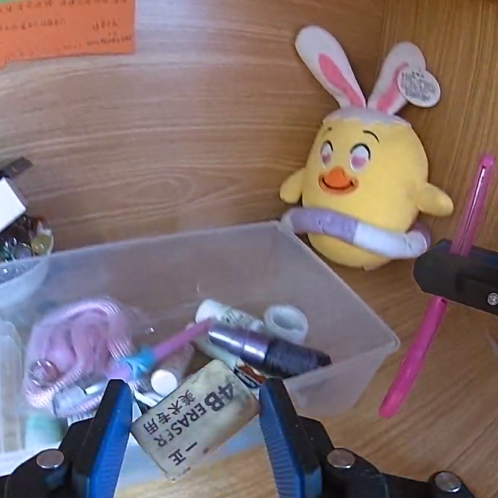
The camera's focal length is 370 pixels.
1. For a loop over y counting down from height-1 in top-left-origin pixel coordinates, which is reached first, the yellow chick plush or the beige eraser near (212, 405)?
the beige eraser
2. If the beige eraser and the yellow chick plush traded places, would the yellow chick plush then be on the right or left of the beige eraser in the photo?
left
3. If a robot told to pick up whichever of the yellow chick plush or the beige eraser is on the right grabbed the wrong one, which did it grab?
the beige eraser
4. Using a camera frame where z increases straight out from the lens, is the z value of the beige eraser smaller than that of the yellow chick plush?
yes
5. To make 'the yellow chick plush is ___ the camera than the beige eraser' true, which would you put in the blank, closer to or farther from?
farther from
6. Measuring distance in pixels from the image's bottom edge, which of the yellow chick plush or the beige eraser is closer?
the beige eraser
